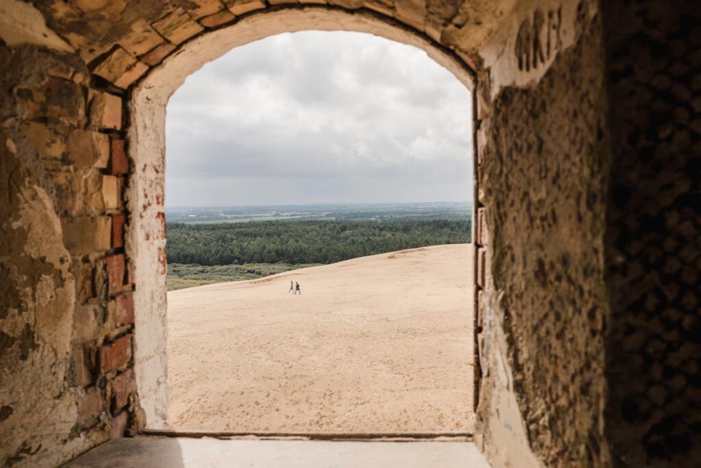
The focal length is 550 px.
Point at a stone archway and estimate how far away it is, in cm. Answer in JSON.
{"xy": [154, 162], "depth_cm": 99.9}
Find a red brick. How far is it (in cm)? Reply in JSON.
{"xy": [121, 390], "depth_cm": 91.6}
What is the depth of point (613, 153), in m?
0.53
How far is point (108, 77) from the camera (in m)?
0.88
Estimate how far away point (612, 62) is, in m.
0.53
